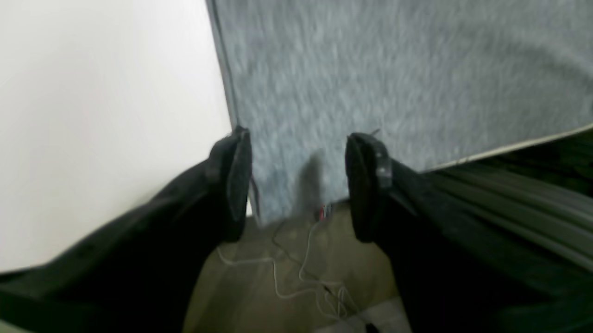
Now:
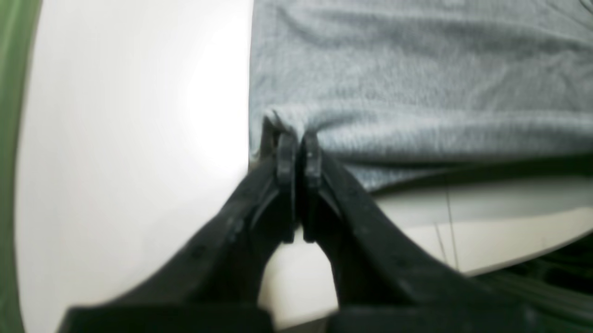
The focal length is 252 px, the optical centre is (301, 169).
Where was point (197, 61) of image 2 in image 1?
out of view
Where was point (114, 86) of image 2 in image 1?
out of view
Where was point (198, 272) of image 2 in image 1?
on the gripper
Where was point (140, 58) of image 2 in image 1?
out of view
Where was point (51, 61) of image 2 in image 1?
out of view
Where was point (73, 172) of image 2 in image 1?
out of view
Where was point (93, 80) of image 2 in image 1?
out of view
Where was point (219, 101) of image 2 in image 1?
out of view
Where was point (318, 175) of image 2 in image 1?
on the gripper
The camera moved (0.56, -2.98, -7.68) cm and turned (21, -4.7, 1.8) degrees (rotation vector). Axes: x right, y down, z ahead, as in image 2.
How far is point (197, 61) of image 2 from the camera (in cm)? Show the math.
In image 1: out of view, so can't triangulate
Estimated depth ≈ 19.1 cm
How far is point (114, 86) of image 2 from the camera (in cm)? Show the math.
In image 1: out of view, so can't triangulate
Estimated depth ≈ 17.4 cm
